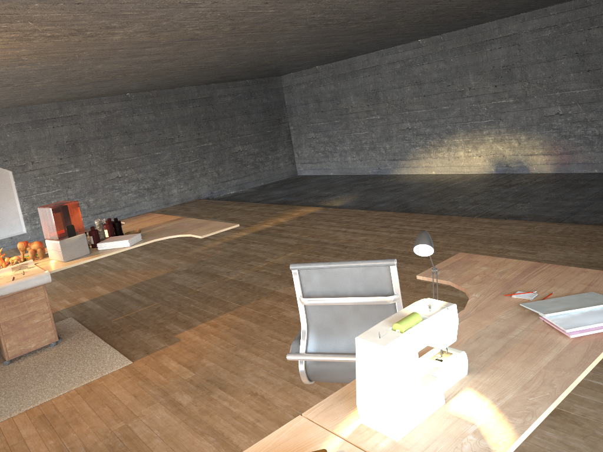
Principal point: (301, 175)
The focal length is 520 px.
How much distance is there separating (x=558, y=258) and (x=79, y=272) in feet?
18.6

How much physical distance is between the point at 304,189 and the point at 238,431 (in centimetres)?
833

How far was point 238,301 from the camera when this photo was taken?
187 inches

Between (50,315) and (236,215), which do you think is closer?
(50,315)

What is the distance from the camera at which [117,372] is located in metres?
3.71

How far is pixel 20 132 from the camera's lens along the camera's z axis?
31.4ft

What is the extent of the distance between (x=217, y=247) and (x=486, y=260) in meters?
4.82

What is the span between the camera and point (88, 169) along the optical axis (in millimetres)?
10316

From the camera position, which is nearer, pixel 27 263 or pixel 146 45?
pixel 27 263

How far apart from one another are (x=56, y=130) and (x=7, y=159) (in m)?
1.02

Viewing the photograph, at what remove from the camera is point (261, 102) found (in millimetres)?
12928

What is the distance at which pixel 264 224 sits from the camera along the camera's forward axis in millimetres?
7860

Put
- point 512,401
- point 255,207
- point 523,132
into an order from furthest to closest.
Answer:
point 255,207 → point 523,132 → point 512,401

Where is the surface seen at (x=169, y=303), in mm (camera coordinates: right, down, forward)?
(-1268, 1233, 5009)

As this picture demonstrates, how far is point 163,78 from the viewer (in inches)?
350

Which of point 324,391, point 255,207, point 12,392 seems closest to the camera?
point 324,391

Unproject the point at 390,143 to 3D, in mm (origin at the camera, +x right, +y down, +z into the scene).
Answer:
(1880, -679, 10952)

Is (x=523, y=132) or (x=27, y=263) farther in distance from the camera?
(x=523, y=132)

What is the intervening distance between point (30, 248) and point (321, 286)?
334 cm

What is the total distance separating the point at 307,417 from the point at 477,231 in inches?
179

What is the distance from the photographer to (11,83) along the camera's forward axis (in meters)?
6.39

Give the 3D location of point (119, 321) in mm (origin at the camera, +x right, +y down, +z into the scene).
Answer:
(-1663, 1333, 4759)

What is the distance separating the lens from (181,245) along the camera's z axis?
7395 mm
